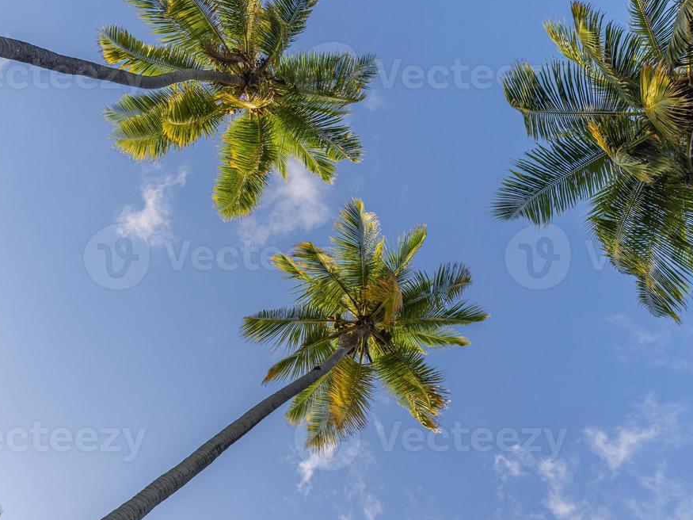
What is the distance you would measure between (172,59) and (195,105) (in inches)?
45.4

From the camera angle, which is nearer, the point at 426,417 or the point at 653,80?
the point at 653,80

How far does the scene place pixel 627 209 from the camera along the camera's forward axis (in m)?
9.79

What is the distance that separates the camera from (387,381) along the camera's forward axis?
42.7 feet

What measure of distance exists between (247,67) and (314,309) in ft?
21.4

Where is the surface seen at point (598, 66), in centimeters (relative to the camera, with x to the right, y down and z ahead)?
(472, -360, 884)

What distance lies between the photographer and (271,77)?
1291 cm

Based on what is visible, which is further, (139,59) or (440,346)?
(440,346)

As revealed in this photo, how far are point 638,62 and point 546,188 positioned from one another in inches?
112

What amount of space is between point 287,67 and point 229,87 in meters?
1.61

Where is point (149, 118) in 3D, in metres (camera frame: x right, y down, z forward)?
(-4.99, -3.60, 13.01)

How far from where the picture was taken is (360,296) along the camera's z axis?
43.5 ft

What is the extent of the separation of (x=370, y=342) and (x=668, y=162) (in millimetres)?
8155

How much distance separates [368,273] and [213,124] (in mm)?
5822

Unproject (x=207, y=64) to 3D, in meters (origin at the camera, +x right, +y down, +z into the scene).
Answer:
(-3.52, -5.02, 13.06)

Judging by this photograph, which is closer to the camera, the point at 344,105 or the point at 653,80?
the point at 653,80

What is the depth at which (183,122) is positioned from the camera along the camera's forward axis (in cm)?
1276

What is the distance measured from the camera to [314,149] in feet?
45.9

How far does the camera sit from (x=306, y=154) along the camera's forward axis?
14.3 m

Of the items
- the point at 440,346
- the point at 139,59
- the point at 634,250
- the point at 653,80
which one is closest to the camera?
the point at 653,80

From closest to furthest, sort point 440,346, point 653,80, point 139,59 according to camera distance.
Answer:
point 653,80 → point 139,59 → point 440,346

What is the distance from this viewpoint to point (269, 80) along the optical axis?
12.9m

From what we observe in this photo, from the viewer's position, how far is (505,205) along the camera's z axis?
10.4 metres
